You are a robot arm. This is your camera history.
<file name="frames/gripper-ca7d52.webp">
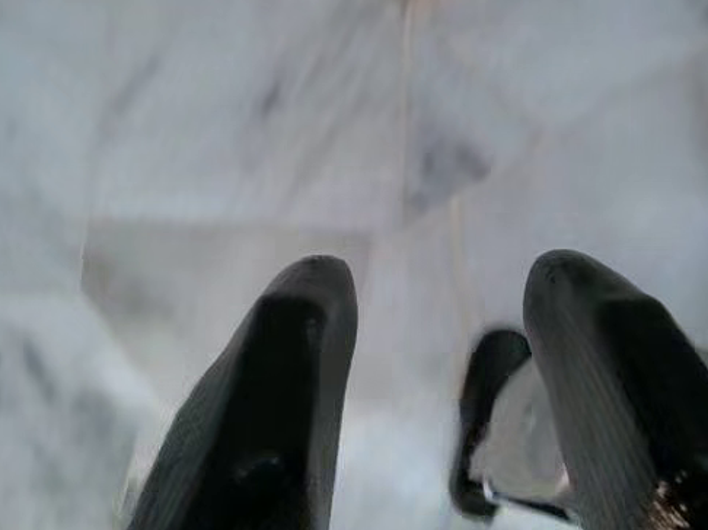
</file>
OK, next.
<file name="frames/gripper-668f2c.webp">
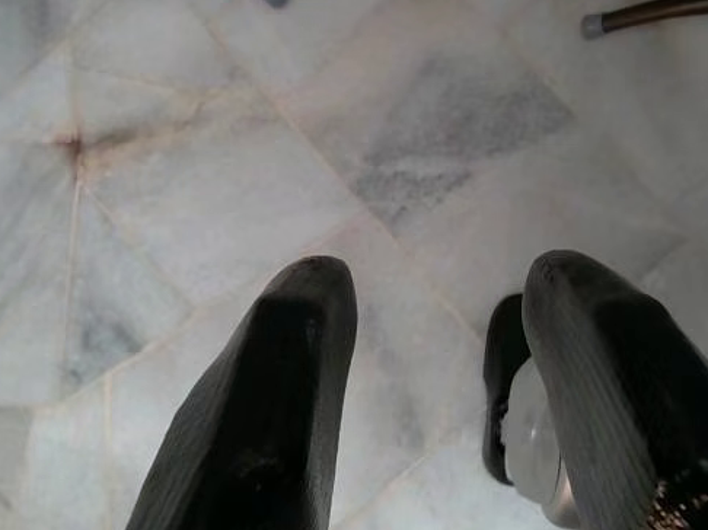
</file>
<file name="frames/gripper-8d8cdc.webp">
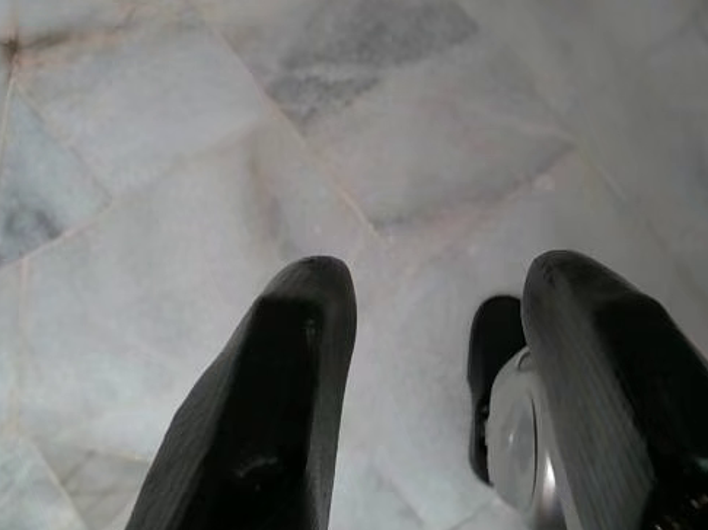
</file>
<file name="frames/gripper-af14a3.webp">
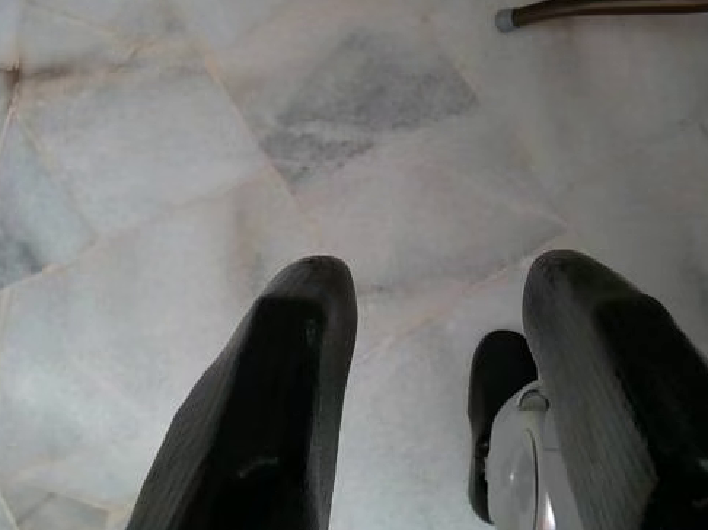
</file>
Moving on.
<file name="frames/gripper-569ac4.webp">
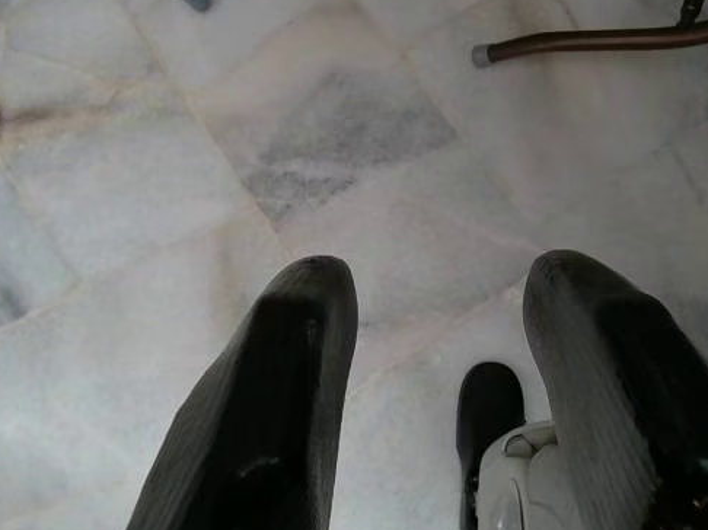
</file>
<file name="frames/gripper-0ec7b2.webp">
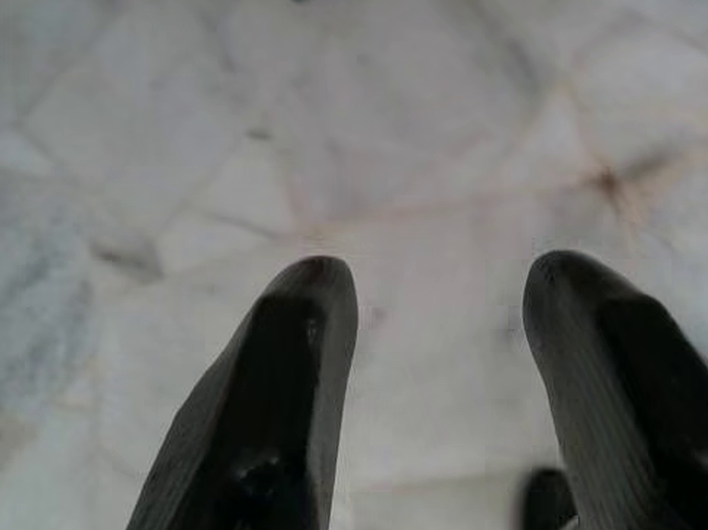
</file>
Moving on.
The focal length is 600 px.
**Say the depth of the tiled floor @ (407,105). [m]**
About 0.835 m

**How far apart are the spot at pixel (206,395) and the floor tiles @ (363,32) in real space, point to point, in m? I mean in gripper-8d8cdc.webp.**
About 0.728 m

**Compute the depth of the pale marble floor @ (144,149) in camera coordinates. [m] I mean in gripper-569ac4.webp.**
About 0.785 m

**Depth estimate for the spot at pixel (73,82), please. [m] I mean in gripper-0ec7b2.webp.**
About 0.947 m

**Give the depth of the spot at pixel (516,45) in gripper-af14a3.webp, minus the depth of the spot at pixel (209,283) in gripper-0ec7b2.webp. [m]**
-0.124 m

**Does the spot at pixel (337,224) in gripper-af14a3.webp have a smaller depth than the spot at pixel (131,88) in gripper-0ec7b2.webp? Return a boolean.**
True

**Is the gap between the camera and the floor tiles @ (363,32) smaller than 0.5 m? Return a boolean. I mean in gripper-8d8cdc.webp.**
False

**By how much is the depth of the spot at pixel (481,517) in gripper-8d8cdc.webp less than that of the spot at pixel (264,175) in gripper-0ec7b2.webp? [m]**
0.201 m

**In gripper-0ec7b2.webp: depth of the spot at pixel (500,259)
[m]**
About 0.757 m

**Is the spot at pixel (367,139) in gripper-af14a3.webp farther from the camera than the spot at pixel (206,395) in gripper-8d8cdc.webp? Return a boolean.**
True

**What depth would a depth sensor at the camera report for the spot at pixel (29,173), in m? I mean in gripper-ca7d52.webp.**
About 0.818 m

